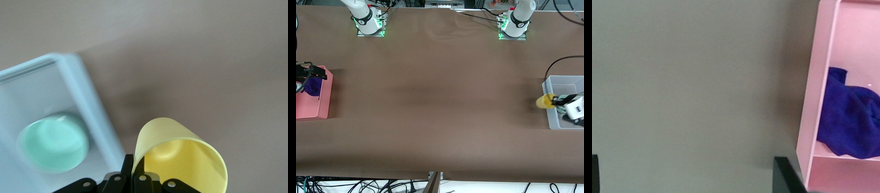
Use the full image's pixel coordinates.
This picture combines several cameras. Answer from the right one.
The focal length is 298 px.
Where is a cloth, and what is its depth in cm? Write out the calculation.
Pixel: (859, 121)
Edges: (858, 157), (870, 89)
Apparent span = √((870 − 858)² + (157 − 89)²) = 69 px
Physical span ≈ 12.9 cm
Distance from the camera = focal length × physical span / apparent span = 298 × 12.9 / 69 = 55.7 cm
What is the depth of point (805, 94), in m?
0.544
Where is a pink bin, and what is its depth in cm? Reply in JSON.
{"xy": [820, 77], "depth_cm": 45.8}
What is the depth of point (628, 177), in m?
0.602
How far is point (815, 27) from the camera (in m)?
0.513
